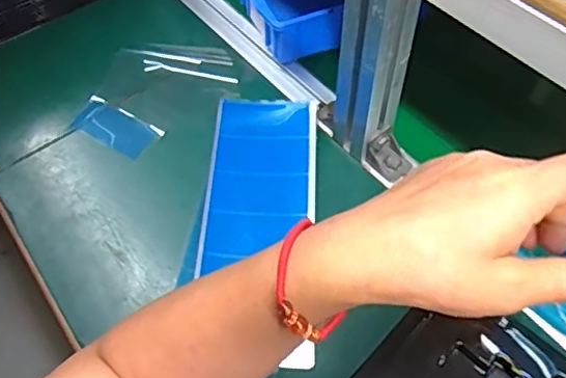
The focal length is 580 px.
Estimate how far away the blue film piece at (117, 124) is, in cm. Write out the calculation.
Edges: (81, 111), (149, 146)
Real size ≈ 8.1 cm
Apparent size = sqrt((149 - 81)^2 + (146 - 111)^2) = 76 px
Depth = focal length * real size / apparent size = 580 * 8.1 / 76 = 61.8 cm
